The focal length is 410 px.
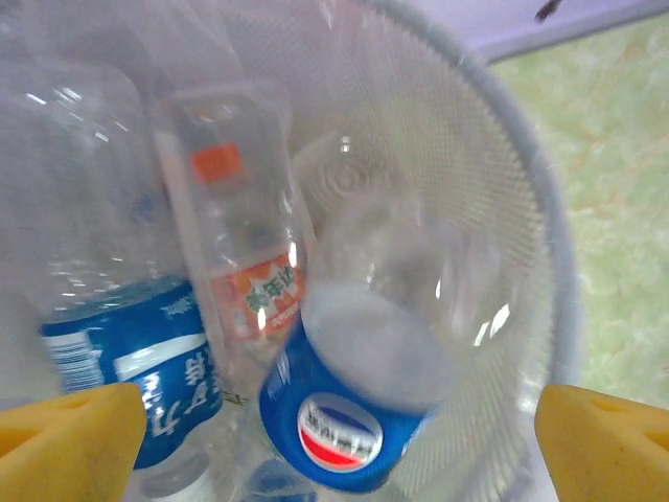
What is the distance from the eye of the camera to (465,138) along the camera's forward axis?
0.172 meters

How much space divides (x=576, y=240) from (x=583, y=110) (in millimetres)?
174

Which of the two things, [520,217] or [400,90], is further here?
[400,90]

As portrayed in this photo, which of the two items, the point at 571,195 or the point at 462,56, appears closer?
the point at 462,56

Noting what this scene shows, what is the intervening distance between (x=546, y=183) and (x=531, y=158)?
1.1 cm

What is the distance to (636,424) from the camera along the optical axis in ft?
0.229

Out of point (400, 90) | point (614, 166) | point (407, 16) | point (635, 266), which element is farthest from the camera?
point (614, 166)

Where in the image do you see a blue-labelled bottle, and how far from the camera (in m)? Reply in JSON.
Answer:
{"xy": [136, 366], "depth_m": 0.162}

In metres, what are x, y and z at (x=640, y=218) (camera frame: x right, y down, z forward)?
(0.347, -0.037, 0.462)

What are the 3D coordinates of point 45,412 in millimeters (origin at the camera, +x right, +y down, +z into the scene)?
(-51, 29, 72)

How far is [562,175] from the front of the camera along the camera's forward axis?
47.2 centimetres

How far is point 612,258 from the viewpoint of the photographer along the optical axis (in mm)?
445

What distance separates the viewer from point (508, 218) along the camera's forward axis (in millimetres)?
157

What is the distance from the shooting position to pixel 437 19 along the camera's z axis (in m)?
0.462

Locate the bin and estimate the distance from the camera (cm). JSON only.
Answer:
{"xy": [523, 209], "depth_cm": 14.8}

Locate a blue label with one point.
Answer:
(350,413)

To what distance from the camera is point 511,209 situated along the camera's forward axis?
155mm

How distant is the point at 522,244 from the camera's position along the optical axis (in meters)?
0.149

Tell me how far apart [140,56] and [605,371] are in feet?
1.584

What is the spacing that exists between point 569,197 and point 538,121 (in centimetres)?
10.0
